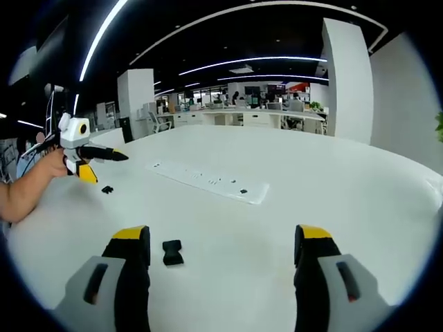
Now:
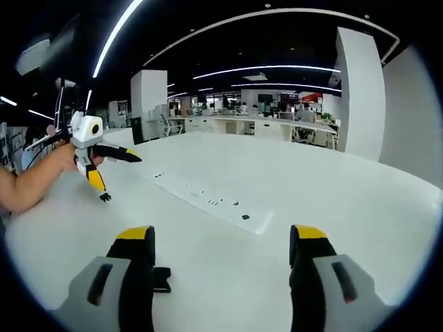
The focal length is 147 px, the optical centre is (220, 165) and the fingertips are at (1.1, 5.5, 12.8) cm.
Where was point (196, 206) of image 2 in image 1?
[196, 186]
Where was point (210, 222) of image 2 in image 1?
[211, 197]
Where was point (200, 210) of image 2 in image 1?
[200, 189]
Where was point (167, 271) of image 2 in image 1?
[178, 243]
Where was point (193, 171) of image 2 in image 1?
[190, 158]
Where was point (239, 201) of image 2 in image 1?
[237, 179]
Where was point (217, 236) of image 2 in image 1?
[219, 208]
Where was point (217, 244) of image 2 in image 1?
[221, 215]
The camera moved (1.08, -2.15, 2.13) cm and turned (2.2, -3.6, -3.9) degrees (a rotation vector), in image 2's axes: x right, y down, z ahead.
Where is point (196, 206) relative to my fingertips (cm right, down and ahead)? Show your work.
Match in image 1: (196, 186)
Lens distortion: small
Corrected for the turn = (196, 186) rotated by (-2.2, 3.6, 3.9) degrees = (204, 190)
Parallax in y = 190 - 206 = -16 px
Pixels from centre = 190 - 165 = 25 px
Depth = (focal length · move down - pixels from centre · move ahead) / parallax = (147 · (-2.15) - 25 · 2.13) / (-16) = (-316.05 - 53.25) / (-16) = -369.3 / (-16) = 23.1 cm
Right of the camera ≈ -4.0 cm
Down from the camera ≈ 6.6 cm
From the fingertips = (right, down, depth) - fingertips = (-4.0, 6.6, 23.1) - (1.1, 5.5, 12.8) = (-5.1, 1.1, 10.3) cm
If I closed now, would that point be between the fingertips? no
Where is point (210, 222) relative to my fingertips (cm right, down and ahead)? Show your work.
Match in image 1: (211, 197)
Lens distortion: too large to triangulate
Depth by eye ≈ 18.8 cm
Right of the camera ≈ -1.4 cm
Down from the camera ≈ 7.6 cm
From the fingertips = (right, down, depth) - fingertips = (-1.4, 7.6, 18.8) - (1.1, 5.5, 12.8) = (-2.5, 2.1, 6.0) cm
If I closed now, would that point be between the fingertips? no
